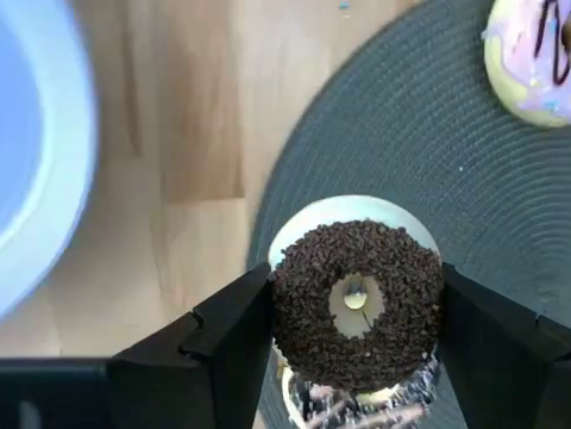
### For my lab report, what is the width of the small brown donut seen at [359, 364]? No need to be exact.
about 0.04 m

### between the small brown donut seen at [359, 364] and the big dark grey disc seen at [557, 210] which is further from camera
the big dark grey disc

